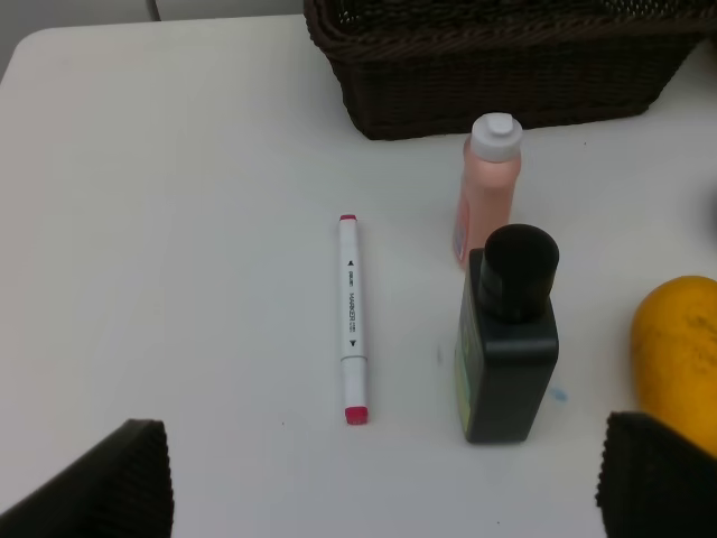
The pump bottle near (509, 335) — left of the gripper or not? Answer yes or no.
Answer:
no
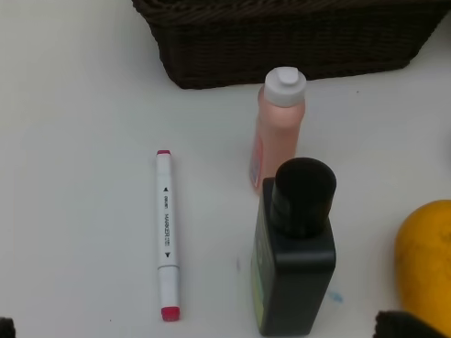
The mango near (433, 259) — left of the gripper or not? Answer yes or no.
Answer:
no
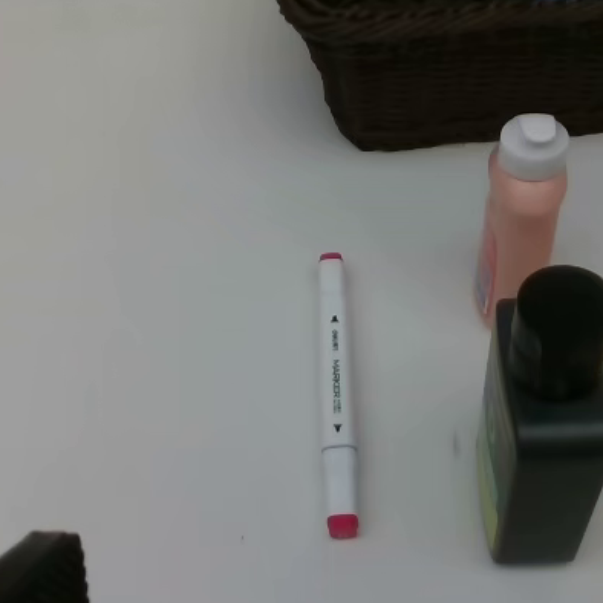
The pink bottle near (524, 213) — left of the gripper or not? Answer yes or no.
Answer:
no
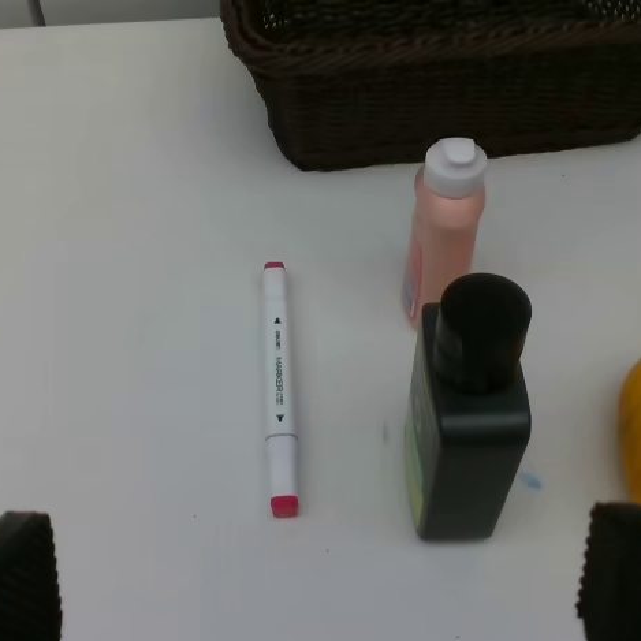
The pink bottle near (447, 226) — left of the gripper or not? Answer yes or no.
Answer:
no
